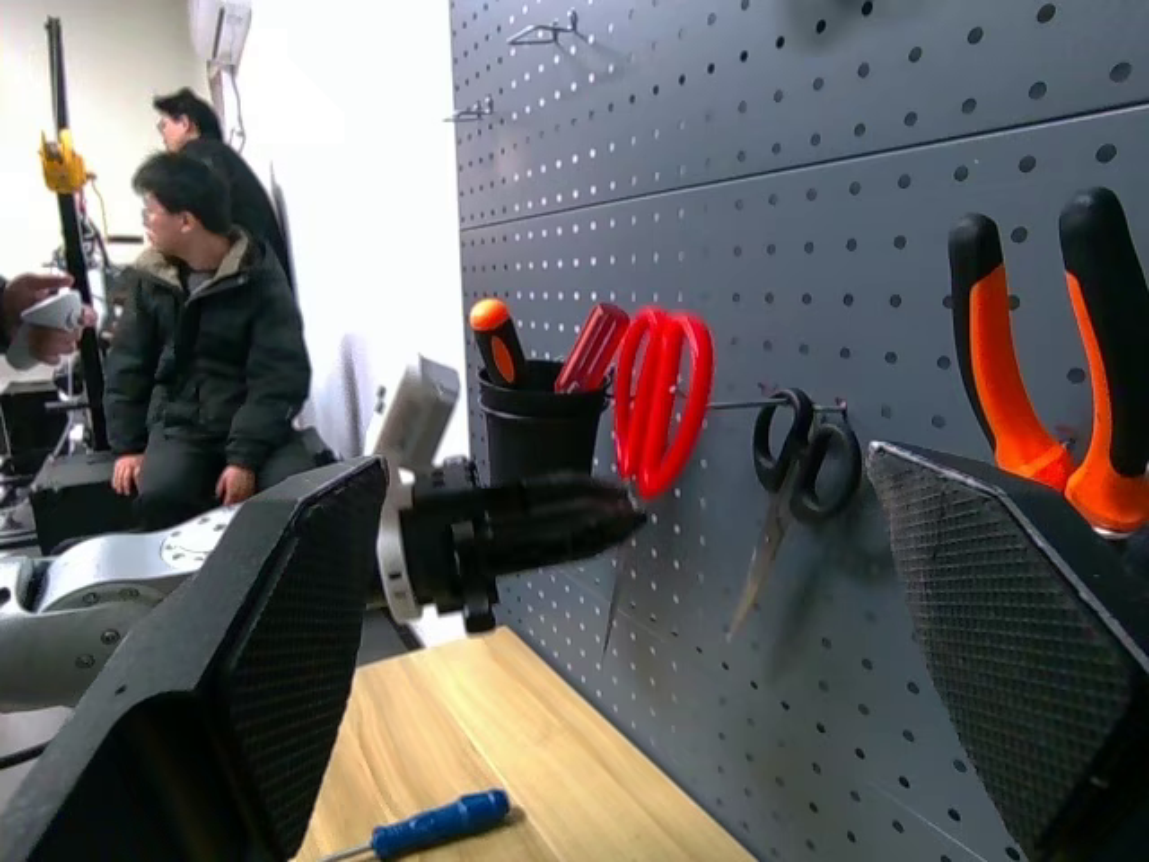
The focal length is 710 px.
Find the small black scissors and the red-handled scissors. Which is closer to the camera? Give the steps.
Small black scissors: pixel (787, 474), depth ≈ 32.8 cm
Red-handled scissors: pixel (649, 462), depth ≈ 29.0 cm
Comparison: 29.0 < 32.8
Closer: red-handled scissors
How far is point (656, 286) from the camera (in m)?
0.437
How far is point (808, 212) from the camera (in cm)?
32.9
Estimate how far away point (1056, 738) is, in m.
0.066
